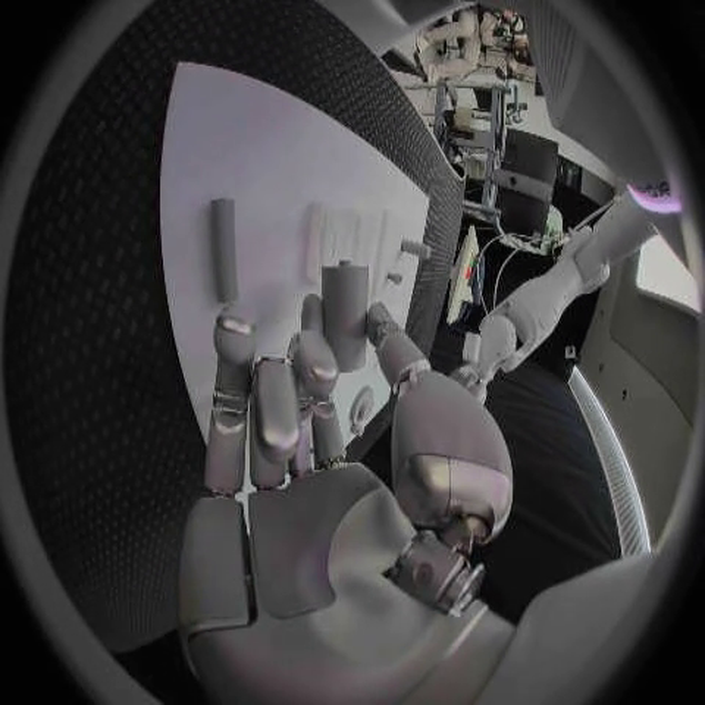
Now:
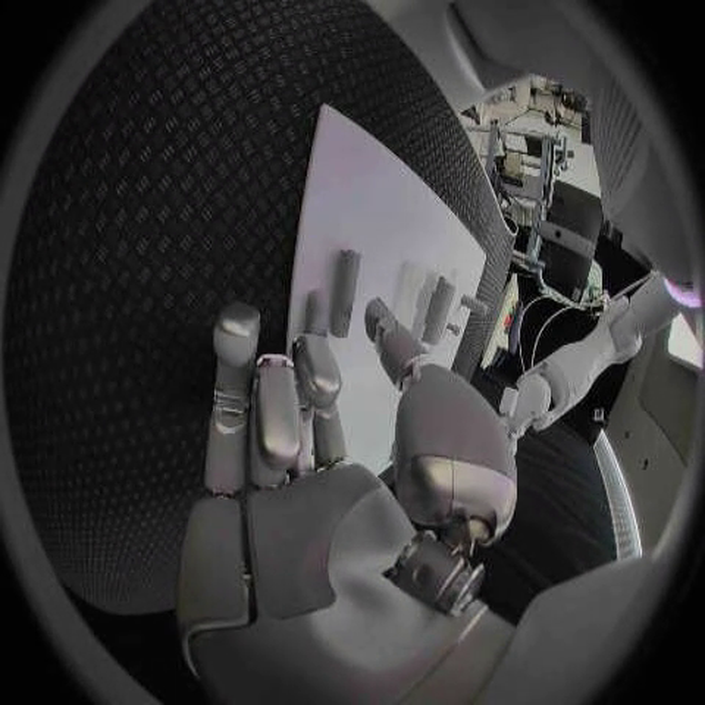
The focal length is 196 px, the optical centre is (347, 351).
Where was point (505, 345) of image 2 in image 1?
[470, 298]
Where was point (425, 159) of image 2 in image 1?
[333, 96]
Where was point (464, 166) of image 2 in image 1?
[389, 104]
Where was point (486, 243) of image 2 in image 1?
[428, 185]
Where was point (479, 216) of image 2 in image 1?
[415, 157]
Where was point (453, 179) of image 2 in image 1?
[374, 117]
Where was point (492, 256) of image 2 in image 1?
[438, 199]
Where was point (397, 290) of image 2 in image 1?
[310, 239]
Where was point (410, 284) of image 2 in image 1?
[328, 231]
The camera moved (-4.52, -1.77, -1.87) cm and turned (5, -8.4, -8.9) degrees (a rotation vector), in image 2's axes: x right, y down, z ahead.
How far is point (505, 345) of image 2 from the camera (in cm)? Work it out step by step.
Same point in image 1: (470, 298)
Lens distortion: too large to triangulate
Estimated depth ~ 130.7 cm
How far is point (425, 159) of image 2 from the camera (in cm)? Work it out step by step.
Same point in image 1: (333, 96)
Lens distortion: too large to triangulate
Estimated depth ~ 14.4 cm
